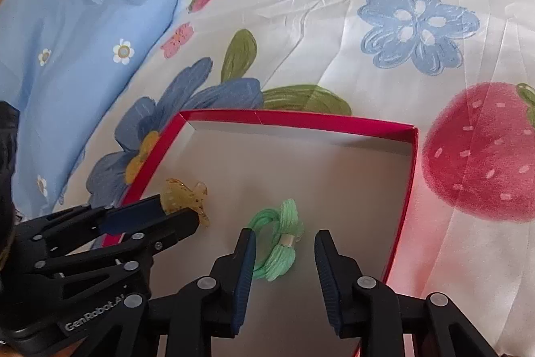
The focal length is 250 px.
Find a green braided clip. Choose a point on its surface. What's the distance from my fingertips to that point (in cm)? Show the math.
Where the fingertips would meet: pixel (282, 240), depth: about 12.9 cm
Green braided clip: pixel (288, 229), depth: about 13.1 cm
Forward = object depth - fingertip depth = 13.1 - 12.9 = 0.2 cm
Right of the fingertips: about 0.3 cm
Down from the fingertips: about -0.6 cm
Total distance = sqrt(forward^2 + right^2 + down^2) = sqrt(0.2^2 + 0.3^2 + (-0.6)^2) = 0.7 cm
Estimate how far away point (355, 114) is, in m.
0.18
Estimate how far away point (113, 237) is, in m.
0.18
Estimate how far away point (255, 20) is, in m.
0.26
